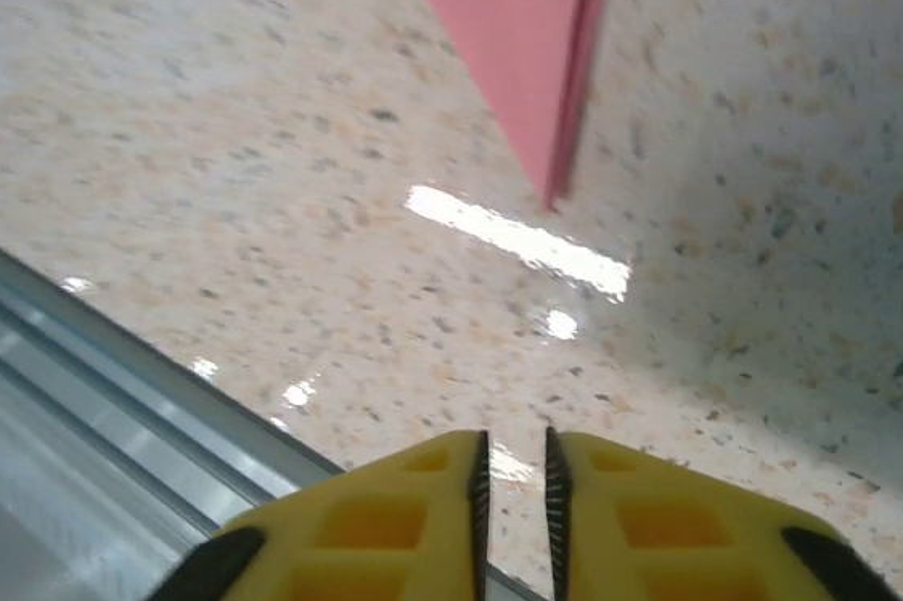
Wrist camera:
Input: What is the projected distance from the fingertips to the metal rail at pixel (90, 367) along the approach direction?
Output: 4.3 inches
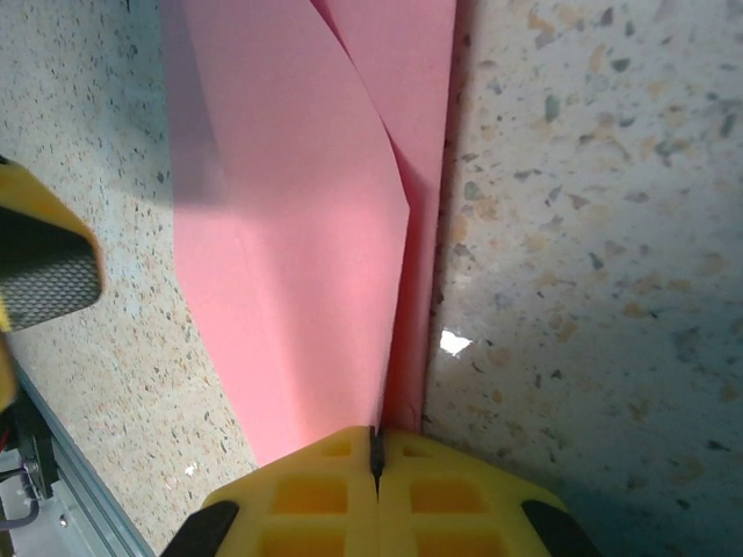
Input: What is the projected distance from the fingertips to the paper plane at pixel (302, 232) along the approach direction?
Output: 0.8 inches
